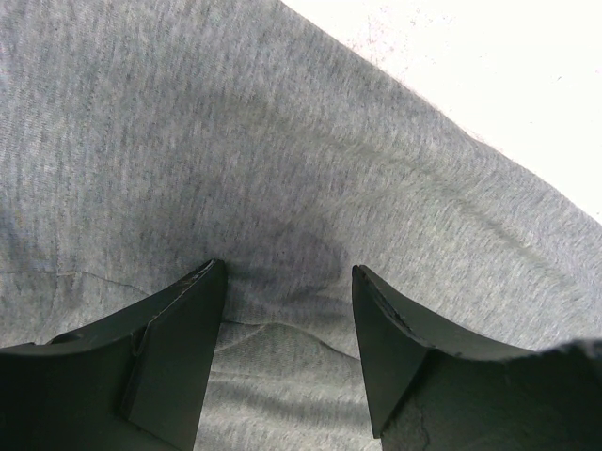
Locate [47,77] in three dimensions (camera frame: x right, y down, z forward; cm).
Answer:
(-7.9, -4.8, 11.5)

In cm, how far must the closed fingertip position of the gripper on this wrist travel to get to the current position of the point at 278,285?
1.2

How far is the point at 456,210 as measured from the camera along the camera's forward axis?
16.5 cm

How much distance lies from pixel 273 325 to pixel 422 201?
0.086 meters

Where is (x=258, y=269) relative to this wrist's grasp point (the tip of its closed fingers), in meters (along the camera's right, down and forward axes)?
(-0.012, -0.001, 0.004)

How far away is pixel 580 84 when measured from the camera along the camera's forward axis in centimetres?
15.3

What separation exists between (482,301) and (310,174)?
11.6 cm

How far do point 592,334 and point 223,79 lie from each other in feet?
0.820

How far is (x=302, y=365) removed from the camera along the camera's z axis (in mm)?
181

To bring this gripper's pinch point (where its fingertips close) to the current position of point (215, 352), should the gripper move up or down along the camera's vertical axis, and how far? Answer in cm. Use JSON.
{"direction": "down", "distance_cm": 3.8}

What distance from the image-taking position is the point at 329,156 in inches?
5.67

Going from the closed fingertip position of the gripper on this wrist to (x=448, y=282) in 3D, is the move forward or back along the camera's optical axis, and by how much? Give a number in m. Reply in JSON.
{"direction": "forward", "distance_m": 0.031}

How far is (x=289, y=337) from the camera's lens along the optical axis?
6.75 inches

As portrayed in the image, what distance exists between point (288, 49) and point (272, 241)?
0.071 m

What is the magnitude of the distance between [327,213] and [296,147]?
0.031 meters

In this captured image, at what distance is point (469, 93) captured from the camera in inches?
5.73

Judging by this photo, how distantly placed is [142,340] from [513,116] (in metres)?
0.160

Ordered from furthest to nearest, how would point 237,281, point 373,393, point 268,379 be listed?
1. point 268,379
2. point 237,281
3. point 373,393

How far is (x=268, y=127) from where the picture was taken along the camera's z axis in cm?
13.5

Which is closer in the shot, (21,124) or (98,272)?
(21,124)

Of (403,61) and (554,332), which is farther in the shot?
(554,332)

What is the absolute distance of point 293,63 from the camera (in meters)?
0.129

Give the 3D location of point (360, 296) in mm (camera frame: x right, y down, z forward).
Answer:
(21, 23, 127)

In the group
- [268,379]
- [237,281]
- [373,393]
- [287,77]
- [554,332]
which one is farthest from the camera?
[554,332]

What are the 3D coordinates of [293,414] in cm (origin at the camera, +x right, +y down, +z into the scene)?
(-0.3, 9.8, 19.4)

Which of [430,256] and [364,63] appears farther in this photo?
[430,256]

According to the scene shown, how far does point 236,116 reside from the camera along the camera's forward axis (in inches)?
5.16
